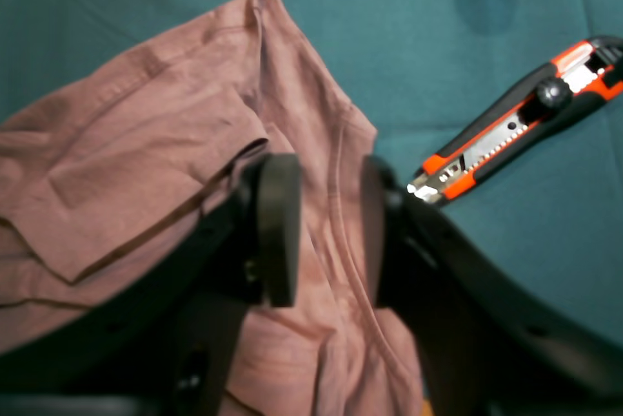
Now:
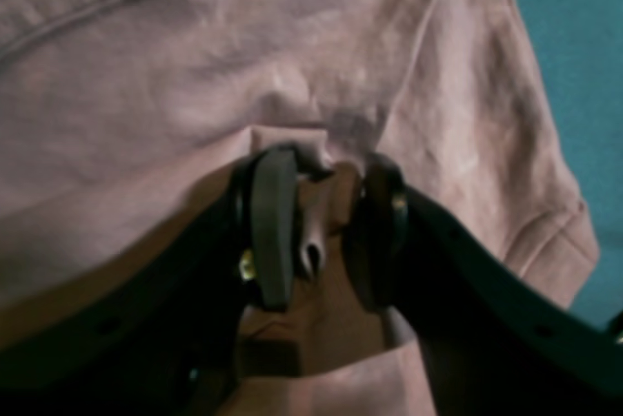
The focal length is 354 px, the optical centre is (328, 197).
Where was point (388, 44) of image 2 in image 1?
[252, 66]
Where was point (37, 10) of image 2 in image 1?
[121, 88]
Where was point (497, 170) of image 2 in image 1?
[316, 106]
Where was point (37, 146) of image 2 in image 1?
[119, 137]
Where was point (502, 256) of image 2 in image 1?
[328, 146]
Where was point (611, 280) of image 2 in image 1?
[404, 151]
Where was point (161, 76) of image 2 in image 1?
[164, 101]
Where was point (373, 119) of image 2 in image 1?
[251, 97]
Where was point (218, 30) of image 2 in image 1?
[184, 79]
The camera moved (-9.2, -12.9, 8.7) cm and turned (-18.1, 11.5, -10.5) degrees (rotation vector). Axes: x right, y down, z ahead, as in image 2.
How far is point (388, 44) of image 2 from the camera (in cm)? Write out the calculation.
In image 1: (252, 66)
Lens distortion: small
With the camera's turn undone = (252, 66) rotated by (18.1, -11.5, 10.5) degrees = (193, -123)
Parallax in x = 193 - 388 = -195 px
Pixels from centre = 193 - 328 = -135 px
Depth = (focal length * move right - pixels from centre * move ahead) / parallax = (354 * (-9.2) - (-135) * 8.7) / (-195) = (-3256.8 - (-1174.5)) / (-195) = -2082.3 / (-195) = 10.7 cm
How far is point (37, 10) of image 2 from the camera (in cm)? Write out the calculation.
In image 1: (121, 88)
Lens distortion: small
With the camera's turn undone = (121, 88) rotated by (18.1, -11.5, 10.5) degrees = (-3, -151)
Parallax in y = -151 - 10 = -161 px
Pixels from centre = -151 - 197 = -348 px
Depth = (focal length * move down - pixels from centre * move ahead) / parallax = (354 * (-12.9) - (-348) * 8.7) / (-161) = (-4566.6 - (-3027.6)) / (-161) = -1539 / (-161) = 9.6 cm
